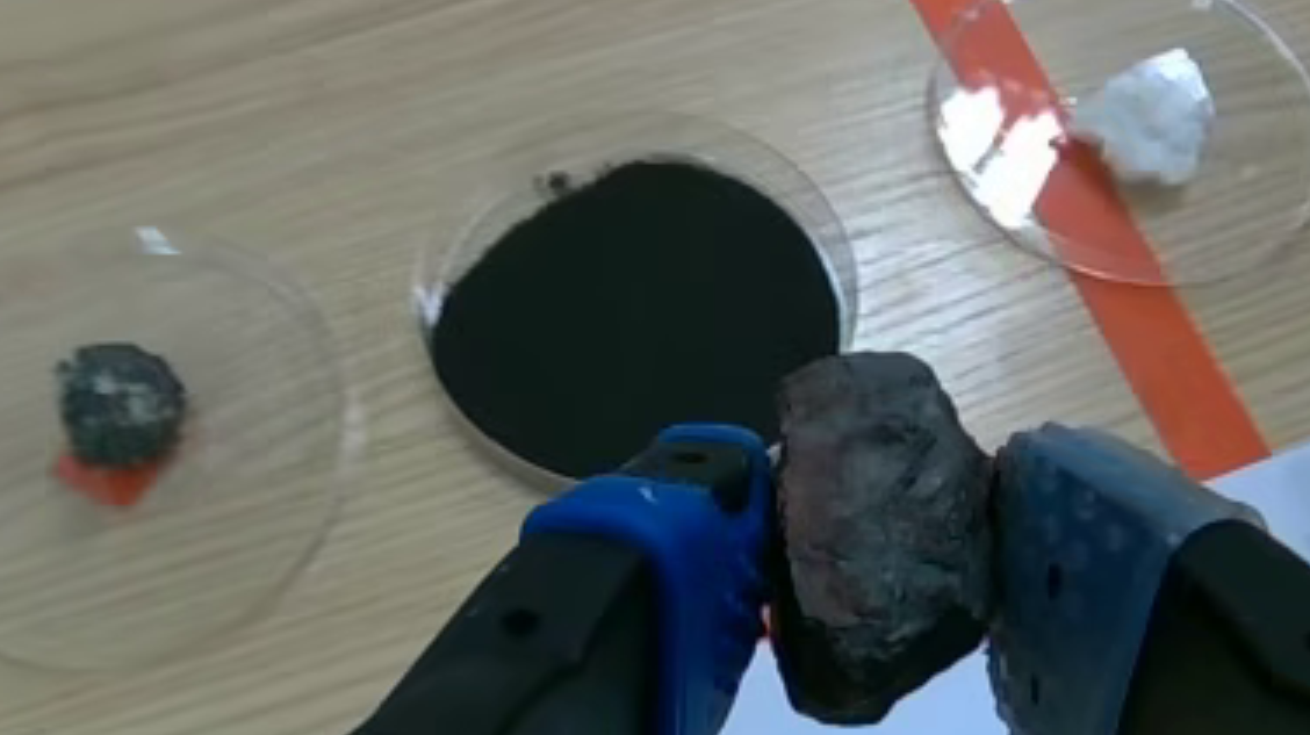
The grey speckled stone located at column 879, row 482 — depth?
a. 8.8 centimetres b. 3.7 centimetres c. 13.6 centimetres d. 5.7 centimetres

c

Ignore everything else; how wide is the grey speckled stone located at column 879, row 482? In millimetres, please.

21 millimetres

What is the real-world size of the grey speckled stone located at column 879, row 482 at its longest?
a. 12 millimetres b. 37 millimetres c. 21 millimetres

b

